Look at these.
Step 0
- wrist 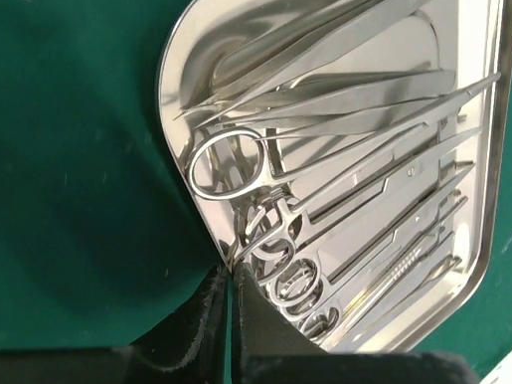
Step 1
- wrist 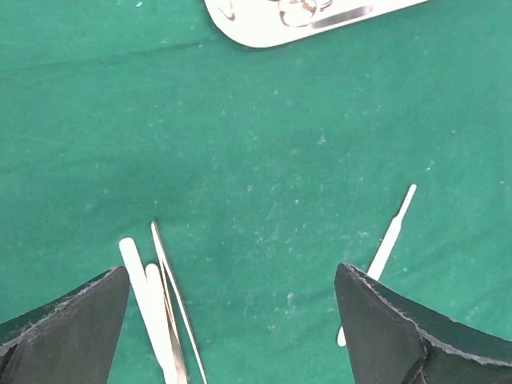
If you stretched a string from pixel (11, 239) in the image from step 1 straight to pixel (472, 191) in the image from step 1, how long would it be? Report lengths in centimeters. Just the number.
33.6
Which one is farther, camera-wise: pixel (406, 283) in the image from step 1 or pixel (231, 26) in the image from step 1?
pixel (406, 283) in the image from step 1
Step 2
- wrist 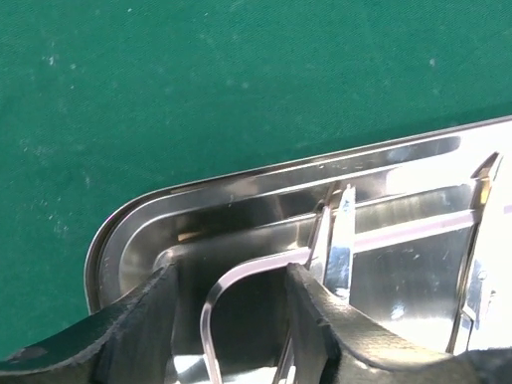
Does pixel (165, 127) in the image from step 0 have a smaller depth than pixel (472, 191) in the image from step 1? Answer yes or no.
yes
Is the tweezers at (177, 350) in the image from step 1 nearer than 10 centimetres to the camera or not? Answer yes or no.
no
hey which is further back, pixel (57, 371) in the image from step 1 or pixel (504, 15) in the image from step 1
pixel (504, 15) in the image from step 1
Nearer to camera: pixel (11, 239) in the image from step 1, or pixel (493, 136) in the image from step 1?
pixel (11, 239) in the image from step 1
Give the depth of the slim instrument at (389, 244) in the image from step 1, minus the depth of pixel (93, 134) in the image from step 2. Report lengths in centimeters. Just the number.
14.7
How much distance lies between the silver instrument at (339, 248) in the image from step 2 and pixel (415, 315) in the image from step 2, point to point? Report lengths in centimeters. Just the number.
4.3
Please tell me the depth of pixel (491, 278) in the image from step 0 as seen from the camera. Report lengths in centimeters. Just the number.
29.4
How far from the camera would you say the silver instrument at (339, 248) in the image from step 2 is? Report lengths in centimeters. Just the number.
15.2
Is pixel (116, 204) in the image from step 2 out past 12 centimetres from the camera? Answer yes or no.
yes
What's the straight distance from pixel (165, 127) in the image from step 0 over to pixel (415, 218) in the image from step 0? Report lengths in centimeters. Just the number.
14.6
